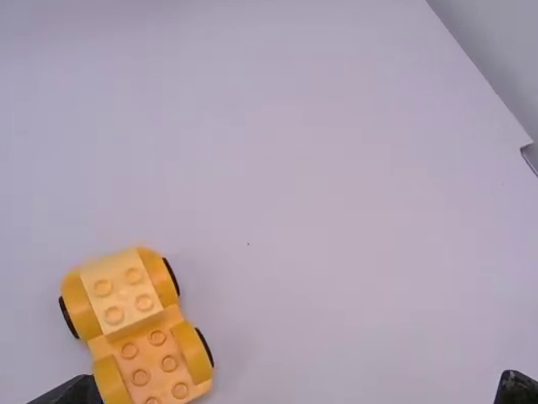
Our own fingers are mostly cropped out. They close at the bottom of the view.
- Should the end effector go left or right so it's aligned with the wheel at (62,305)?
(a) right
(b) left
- (b)
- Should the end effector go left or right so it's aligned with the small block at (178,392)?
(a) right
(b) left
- (b)
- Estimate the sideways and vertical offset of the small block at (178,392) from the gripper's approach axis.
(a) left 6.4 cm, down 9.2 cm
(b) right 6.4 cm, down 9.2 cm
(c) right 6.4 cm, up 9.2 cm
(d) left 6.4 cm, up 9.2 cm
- (a)
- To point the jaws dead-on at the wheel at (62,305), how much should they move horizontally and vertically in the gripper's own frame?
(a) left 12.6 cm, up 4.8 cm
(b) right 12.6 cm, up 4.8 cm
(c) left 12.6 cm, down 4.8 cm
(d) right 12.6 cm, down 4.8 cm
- (c)
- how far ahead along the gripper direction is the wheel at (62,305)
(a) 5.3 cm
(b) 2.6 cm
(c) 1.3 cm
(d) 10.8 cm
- (d)
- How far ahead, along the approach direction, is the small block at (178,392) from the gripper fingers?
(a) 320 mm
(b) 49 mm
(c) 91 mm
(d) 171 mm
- (c)
